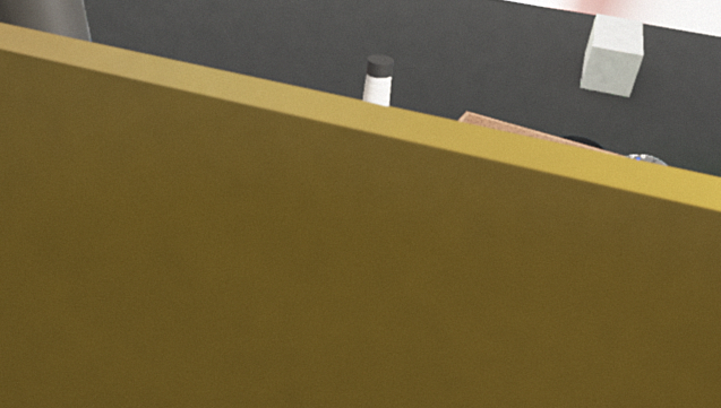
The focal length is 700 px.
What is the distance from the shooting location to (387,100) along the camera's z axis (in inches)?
32.64

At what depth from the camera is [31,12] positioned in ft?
1.734

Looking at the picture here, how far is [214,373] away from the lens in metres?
0.295

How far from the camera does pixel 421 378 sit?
0.847ft

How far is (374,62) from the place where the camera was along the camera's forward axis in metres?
0.800

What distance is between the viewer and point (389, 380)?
0.264 m

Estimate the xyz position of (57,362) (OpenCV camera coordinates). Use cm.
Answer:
(-14.6, 7.6, 32.8)

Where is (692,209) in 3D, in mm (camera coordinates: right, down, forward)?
(90, 2, 194)

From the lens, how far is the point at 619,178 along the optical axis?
7.95 inches

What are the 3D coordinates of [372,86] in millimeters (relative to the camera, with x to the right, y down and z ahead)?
(14, -136, 814)

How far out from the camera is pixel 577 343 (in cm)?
22.8

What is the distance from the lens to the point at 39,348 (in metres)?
0.327

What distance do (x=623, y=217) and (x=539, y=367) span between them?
6.5cm
